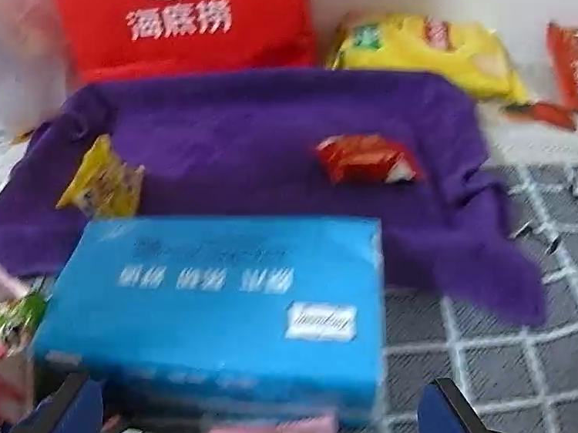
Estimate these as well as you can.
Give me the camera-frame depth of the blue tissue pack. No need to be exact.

19 cm.

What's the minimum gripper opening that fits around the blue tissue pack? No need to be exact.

9 cm.

